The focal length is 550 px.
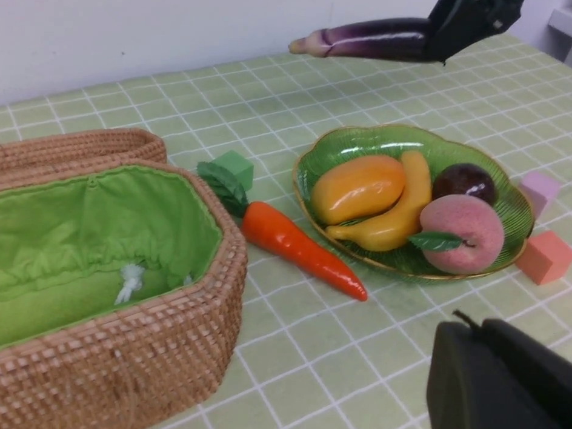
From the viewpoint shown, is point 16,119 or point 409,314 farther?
point 16,119

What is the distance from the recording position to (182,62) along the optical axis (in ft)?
2.618

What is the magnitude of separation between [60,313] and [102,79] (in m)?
0.408

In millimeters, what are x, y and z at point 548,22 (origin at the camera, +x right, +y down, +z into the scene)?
(553, -407, 1194)

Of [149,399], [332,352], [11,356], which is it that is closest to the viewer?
[11,356]

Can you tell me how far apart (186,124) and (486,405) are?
661 mm

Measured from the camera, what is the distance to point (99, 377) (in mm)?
321

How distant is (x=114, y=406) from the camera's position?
0.351 m

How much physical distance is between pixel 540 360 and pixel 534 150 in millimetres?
727

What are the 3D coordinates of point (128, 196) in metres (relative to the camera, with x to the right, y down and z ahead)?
(-0.127, -0.015, 0.439)

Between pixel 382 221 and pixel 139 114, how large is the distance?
1.204 ft

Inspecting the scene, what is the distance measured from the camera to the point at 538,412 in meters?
0.088

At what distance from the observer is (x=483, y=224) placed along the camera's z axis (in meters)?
0.497

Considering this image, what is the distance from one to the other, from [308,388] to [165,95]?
480 millimetres

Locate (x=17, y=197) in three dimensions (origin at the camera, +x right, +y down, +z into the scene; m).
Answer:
(-0.194, -0.013, 0.390)

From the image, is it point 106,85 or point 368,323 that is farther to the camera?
point 106,85

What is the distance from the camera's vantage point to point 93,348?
0.307m

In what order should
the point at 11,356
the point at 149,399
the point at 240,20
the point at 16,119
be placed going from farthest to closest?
the point at 240,20, the point at 16,119, the point at 149,399, the point at 11,356

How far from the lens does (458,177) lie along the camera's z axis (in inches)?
21.99

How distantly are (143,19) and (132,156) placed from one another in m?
0.325

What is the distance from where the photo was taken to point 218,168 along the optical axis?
55.6 cm

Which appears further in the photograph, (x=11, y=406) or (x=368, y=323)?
(x=368, y=323)

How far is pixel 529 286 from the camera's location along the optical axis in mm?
562
